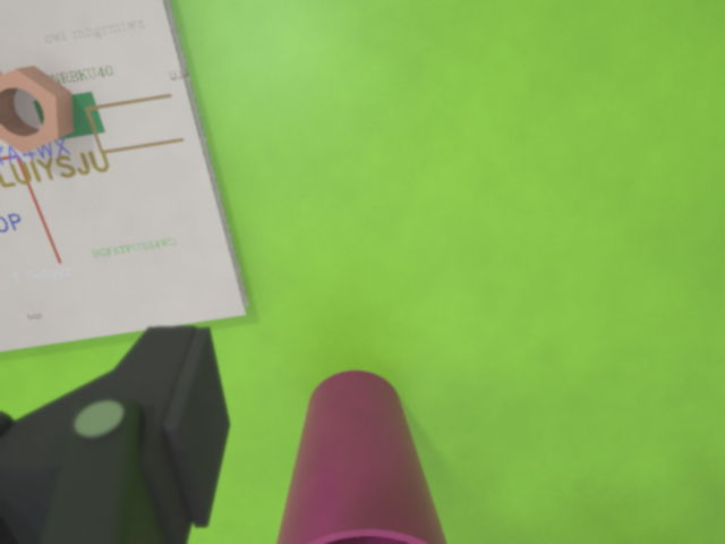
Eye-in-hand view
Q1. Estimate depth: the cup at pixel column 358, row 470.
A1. about 21.0 cm

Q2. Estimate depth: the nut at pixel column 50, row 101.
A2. about 20.2 cm

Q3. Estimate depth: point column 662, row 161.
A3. about 24.4 cm

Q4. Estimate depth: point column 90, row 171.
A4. about 22.6 cm

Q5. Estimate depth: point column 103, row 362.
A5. about 27.4 cm

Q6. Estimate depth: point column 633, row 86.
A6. about 23.1 cm

